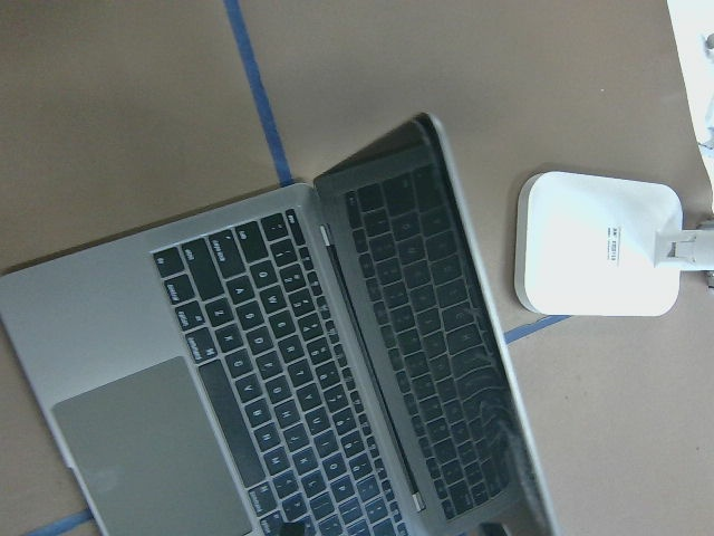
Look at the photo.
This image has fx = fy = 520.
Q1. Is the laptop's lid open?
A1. Yes, it's open.

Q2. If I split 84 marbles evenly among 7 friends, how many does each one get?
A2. Each friend gets 12 marbles.

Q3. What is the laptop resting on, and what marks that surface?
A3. The laptop is on a brown surface marked with blue lines.

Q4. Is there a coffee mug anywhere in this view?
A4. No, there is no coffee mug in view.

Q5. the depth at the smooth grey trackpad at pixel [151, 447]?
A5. About 13.6 inches

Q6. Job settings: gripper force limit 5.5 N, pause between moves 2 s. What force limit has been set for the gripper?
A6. The gripper force limit is 5.5 N.

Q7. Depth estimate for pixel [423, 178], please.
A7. About 10.2 inches

